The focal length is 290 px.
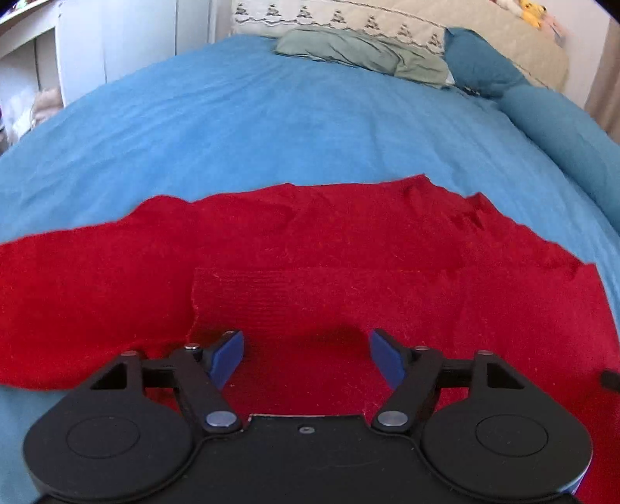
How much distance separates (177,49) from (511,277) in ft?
4.52

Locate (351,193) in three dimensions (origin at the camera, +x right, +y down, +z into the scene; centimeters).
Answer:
(3.6, -5.2, 24.9)

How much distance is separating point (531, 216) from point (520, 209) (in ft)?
0.07

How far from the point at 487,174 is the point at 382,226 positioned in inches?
10.48

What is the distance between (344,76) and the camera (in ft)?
2.13

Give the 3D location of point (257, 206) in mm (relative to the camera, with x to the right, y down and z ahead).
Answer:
(-40, -35, 218)

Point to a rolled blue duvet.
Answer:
[562,128]

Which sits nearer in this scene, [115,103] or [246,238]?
[246,238]

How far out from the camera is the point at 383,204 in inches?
9.61

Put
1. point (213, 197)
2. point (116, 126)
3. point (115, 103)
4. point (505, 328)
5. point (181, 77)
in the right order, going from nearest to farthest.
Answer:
point (505, 328) < point (213, 197) < point (116, 126) < point (115, 103) < point (181, 77)

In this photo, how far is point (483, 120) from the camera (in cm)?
62.0

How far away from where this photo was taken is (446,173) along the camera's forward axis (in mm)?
329

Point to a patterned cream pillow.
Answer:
(337, 18)

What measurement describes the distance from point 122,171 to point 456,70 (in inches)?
51.34

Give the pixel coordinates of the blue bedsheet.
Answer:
(271,128)

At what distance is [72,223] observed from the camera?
18.3 cm

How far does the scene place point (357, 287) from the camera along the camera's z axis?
16.7cm

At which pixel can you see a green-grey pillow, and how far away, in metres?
[360,50], 0.817 metres

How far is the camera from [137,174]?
237 millimetres

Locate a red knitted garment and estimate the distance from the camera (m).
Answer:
(310,248), 0.194 m

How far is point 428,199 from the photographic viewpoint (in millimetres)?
265

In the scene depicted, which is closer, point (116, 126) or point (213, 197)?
point (213, 197)
